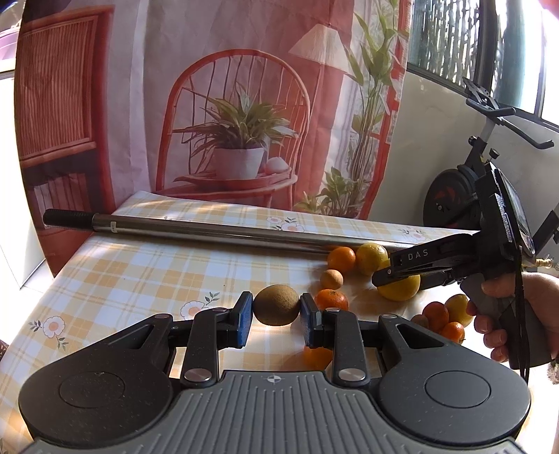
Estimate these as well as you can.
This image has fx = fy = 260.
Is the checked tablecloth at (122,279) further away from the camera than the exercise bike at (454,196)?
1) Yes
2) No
2

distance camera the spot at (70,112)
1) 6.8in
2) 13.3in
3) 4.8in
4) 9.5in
2

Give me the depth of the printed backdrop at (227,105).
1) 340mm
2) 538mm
2

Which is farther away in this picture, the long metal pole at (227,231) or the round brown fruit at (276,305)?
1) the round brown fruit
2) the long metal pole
2

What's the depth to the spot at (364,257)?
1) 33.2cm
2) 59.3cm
1

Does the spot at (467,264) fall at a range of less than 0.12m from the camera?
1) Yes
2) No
2

